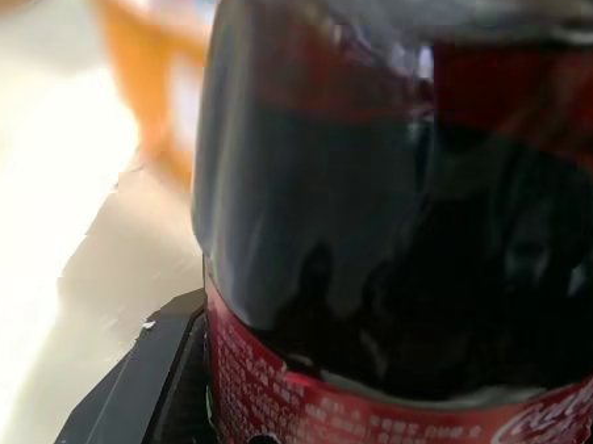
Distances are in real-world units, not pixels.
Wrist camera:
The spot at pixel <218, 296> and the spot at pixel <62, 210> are 22.3 centimetres apart.
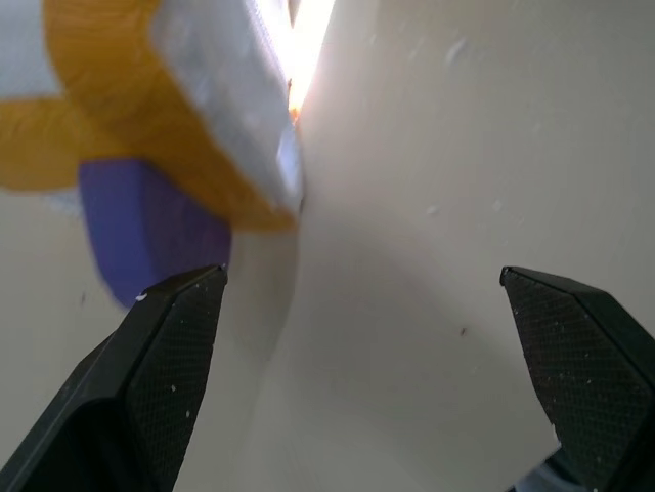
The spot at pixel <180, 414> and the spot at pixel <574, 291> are 7.7 centimetres apart.
